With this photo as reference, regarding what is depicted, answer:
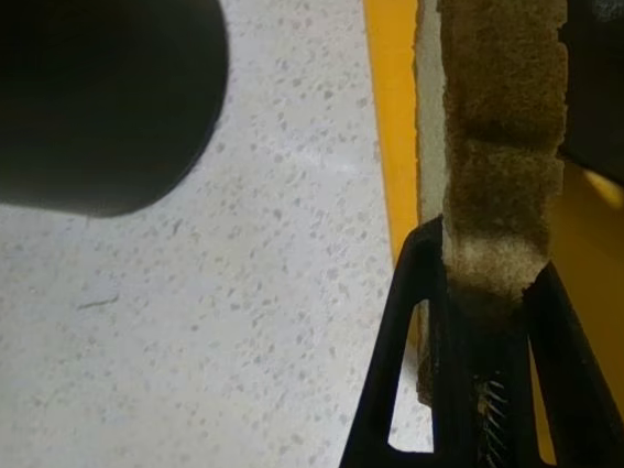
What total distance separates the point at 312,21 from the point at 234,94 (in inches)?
1.63

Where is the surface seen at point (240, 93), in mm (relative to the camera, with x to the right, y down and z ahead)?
(-27, -54, 281)

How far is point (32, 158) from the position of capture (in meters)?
0.250

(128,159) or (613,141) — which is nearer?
(613,141)

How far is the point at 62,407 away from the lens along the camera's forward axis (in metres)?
0.323

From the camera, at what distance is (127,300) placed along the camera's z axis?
0.306 m

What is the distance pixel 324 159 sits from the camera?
0.266m

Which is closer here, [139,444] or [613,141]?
[613,141]

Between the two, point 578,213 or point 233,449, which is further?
point 233,449

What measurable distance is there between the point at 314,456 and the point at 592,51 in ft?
0.576

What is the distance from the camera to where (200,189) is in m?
0.289

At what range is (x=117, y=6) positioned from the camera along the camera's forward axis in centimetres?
26.1

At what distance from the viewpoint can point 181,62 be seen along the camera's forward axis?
0.280 metres

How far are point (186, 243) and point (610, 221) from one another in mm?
164

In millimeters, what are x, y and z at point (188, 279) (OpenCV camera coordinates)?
(-50, 19, 292)

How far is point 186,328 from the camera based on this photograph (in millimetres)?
293

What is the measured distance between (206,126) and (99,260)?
2.99 inches

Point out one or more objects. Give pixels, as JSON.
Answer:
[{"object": "bread", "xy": [502, 46]}]
